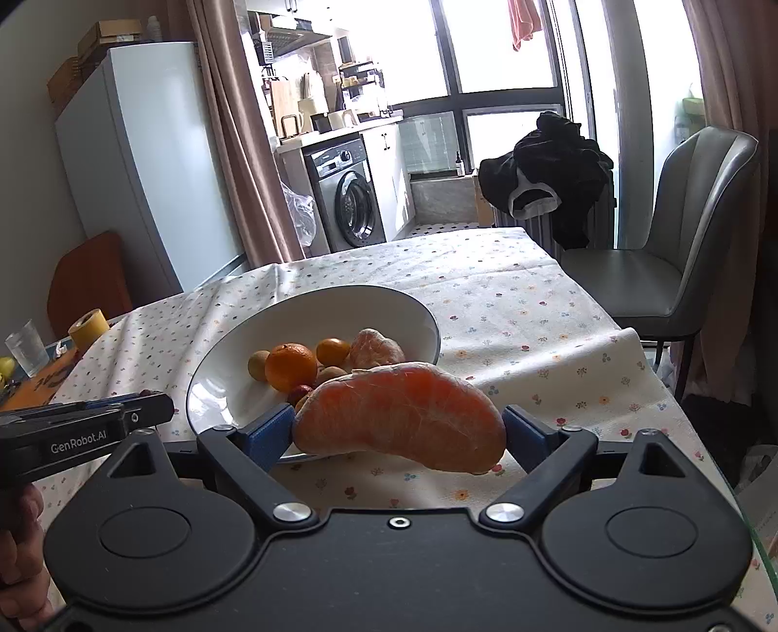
Of the peeled pomelo segment at pixel (414, 411) and the white bowl at pixel (222, 394), nearest the camera position is the peeled pomelo segment.
The peeled pomelo segment at pixel (414, 411) is approximately 3.6 cm in width.
Measured end to end, the peeled pomelo segment at pixel (414, 411) is approximately 7.3 cm.
From the camera's viewpoint, the closer of the washing machine at pixel (339, 172) and the tall pale fridge at pixel (136, 134) is the tall pale fridge.
